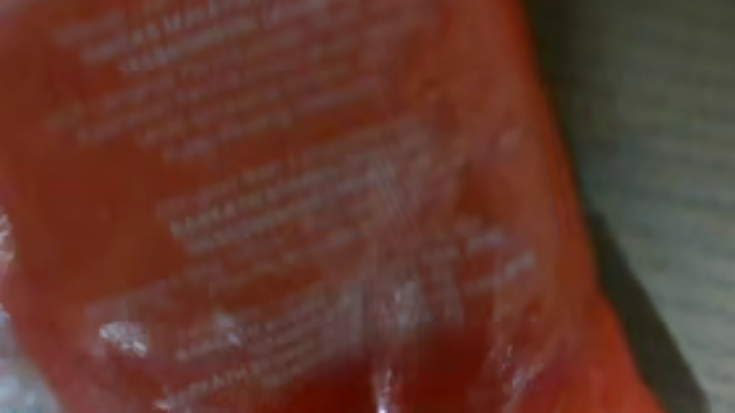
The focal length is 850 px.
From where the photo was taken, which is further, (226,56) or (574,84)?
(574,84)

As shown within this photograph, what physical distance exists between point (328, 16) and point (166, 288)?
0.108ft

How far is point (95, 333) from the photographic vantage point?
0.09 meters

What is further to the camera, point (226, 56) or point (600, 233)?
point (600, 233)

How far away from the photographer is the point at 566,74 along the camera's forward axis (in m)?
0.10

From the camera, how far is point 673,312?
116mm

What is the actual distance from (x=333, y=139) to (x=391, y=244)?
0.041 ft

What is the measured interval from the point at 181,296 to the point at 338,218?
19mm

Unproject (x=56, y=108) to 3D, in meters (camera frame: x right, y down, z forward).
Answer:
(-0.031, -0.010, 0.085)

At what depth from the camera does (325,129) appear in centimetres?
8.5

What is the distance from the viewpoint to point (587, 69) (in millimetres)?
105

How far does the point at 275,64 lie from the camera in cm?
8.3

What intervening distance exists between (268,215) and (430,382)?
2.5 centimetres

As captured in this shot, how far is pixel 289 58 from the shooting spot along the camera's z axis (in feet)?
0.27

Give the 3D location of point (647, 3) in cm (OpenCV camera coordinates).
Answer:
(3.4, -2.5, 10.2)

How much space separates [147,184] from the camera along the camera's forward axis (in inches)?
3.41

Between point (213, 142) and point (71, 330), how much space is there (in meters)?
0.03

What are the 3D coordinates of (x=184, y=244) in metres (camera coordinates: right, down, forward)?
(-0.019, 0.004, 0.088)

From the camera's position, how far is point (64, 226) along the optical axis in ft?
0.29

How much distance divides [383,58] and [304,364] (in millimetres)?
33

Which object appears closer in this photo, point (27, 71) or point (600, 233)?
point (27, 71)
